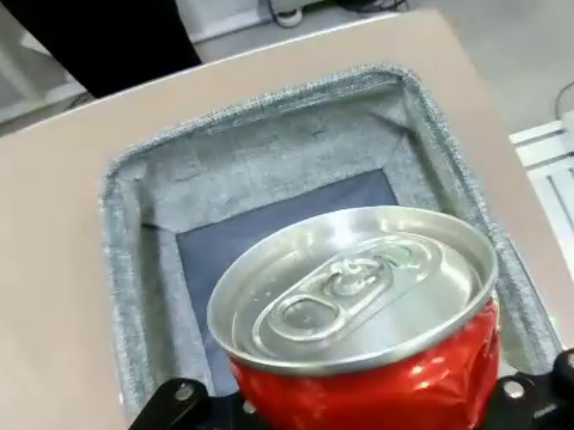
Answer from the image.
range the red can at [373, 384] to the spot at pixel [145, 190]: 292mm
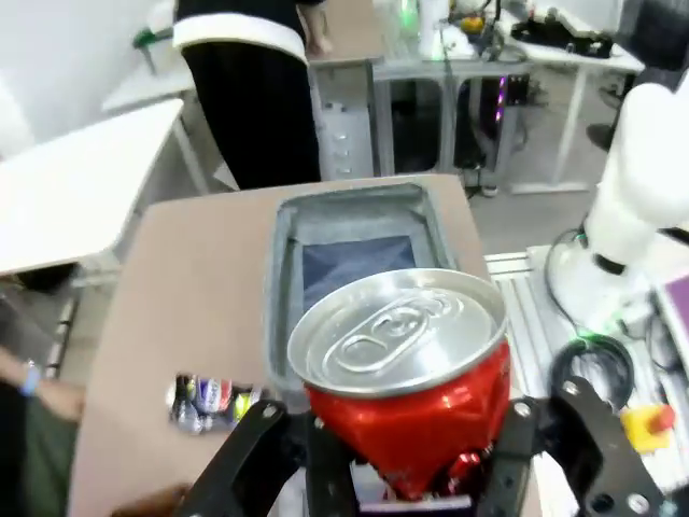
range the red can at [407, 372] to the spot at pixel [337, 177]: 1824mm
